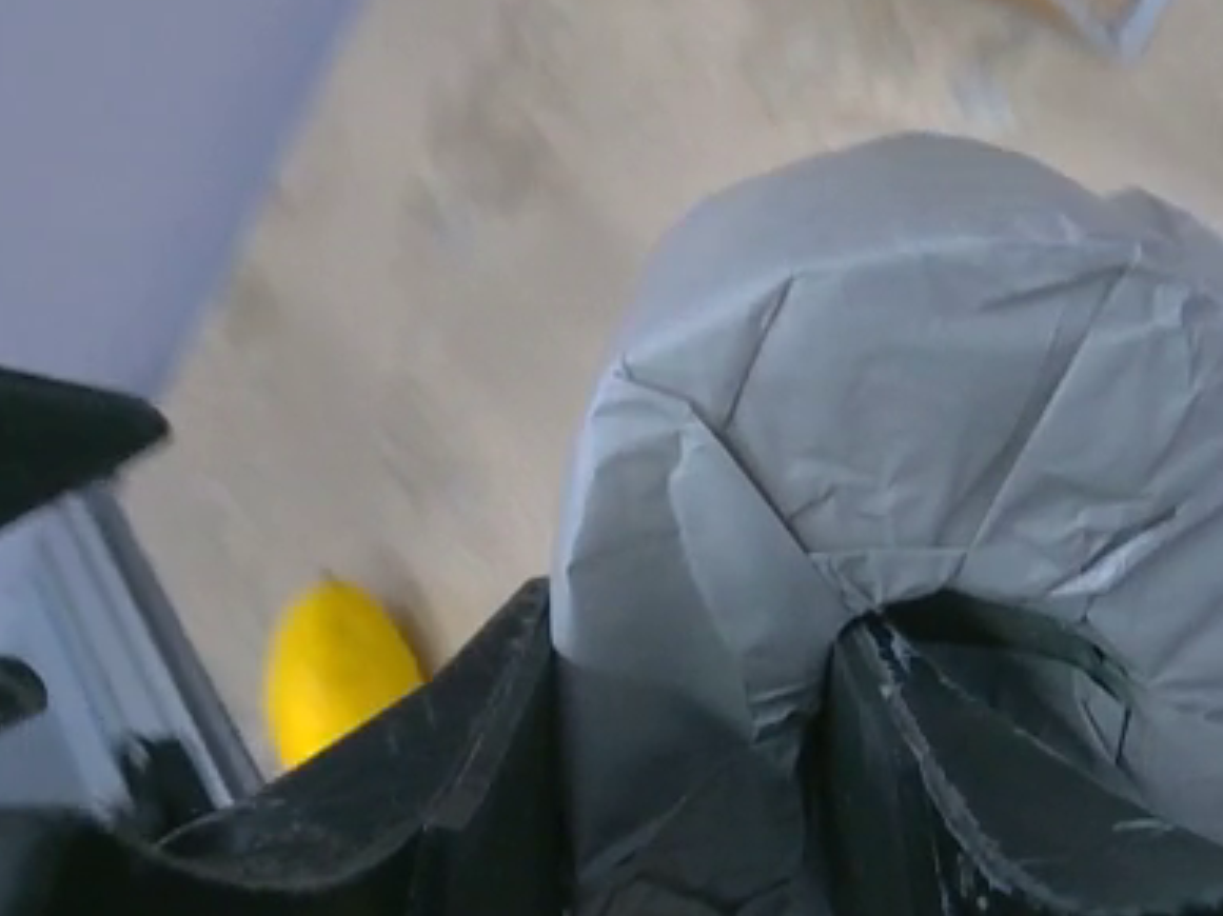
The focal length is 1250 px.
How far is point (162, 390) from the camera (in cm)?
71.8
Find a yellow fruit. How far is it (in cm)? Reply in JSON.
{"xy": [339, 668], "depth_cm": 47.9}
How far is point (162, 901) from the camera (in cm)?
4.1
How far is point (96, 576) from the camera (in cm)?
69.1
